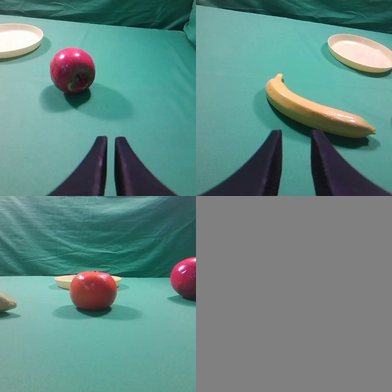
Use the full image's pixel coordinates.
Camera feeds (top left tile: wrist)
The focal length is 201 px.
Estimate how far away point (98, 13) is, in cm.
69.7
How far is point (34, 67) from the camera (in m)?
0.44
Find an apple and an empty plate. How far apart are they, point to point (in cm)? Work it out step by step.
Apple: at (72, 70), depth ≈ 32.7 cm
Empty plate: at (8, 39), depth ≈ 53.7 cm
Gap in the image plane ≈ 23.3 cm
Depth gap = 53.7 − 32.7 = 21.0 cm
Total distance = √(gap in the image plane² + depth gap²) = √(23.3² + 21.0²) = 31.4 cm
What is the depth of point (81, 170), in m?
0.08
